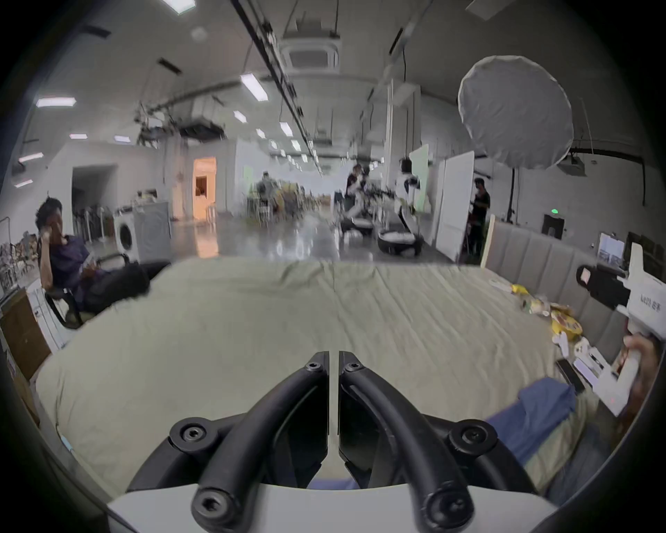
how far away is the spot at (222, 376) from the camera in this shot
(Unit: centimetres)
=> approx. 31.9 cm
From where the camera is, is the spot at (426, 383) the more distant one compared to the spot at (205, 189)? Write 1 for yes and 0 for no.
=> 0
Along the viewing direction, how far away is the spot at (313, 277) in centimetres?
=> approx. 81.9 cm
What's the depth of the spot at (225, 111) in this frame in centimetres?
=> approx. 485.4 cm
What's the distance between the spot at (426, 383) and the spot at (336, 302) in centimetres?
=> approx. 37.7 cm
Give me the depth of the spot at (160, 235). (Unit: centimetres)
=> approx. 174.9 cm
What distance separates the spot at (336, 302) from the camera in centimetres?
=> approx. 64.2 cm
